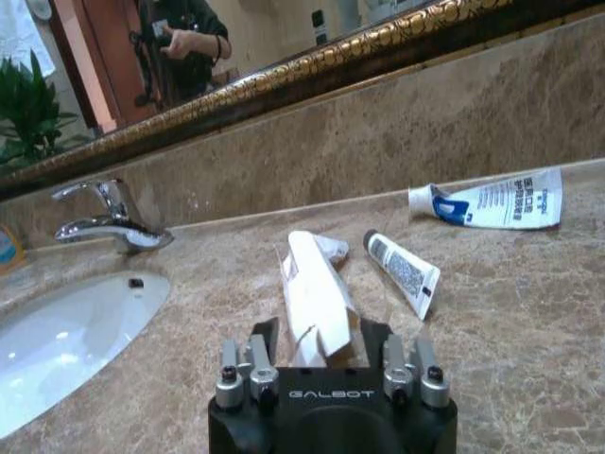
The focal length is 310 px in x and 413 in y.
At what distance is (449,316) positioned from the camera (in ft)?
0.777

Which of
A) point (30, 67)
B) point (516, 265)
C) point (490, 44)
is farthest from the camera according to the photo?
point (30, 67)

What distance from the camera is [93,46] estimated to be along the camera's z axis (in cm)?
216.7

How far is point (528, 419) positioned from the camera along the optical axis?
0.159 metres

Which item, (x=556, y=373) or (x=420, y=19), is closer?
(x=556, y=373)

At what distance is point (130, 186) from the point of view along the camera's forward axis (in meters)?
0.640

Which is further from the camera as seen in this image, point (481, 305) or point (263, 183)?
point (263, 183)

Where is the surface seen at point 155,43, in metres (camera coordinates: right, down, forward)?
(-0.691, -0.662, 1.412)

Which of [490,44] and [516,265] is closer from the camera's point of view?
[516,265]

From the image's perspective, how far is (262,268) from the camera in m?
0.395

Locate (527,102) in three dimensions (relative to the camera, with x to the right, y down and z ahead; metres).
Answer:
(0.273, -0.121, 0.374)

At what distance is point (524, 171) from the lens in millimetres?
394

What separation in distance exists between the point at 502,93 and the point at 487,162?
0.066 meters

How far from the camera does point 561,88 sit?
1.174 ft

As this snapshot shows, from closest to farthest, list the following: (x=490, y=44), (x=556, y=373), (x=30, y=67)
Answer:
1. (x=556, y=373)
2. (x=490, y=44)
3. (x=30, y=67)

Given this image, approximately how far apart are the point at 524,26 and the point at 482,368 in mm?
327

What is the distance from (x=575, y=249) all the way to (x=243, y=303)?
30.9 cm

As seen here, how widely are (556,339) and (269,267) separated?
286mm

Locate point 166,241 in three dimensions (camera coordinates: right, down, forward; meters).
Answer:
(-0.255, 0.011, 0.567)

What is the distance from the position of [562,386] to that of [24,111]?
4.693 feet

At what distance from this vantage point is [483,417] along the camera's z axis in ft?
0.549

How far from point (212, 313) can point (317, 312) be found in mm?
154

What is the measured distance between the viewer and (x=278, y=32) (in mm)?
2743
